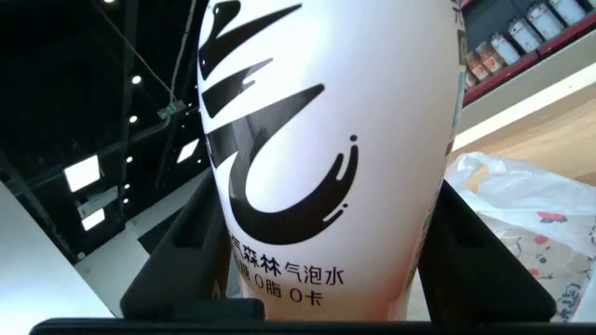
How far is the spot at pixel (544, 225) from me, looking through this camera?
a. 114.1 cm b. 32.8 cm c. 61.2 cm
b.

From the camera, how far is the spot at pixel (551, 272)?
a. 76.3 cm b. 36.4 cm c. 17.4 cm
b.

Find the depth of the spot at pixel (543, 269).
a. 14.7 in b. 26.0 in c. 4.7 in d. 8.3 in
a.

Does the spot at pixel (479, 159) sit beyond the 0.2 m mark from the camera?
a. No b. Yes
b.

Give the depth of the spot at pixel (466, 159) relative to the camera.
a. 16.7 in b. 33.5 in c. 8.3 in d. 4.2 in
a.

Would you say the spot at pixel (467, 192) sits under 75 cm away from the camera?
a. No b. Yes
b.

